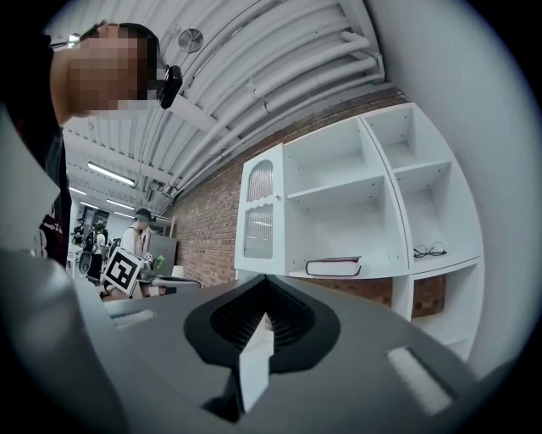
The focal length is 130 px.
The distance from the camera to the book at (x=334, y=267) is 34 cm.
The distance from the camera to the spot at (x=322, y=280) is 63 cm.
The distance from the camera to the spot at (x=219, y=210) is 143 cm.
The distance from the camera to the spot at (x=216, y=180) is 171 cm.
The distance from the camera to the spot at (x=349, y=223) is 56 cm.
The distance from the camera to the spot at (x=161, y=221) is 243 cm.
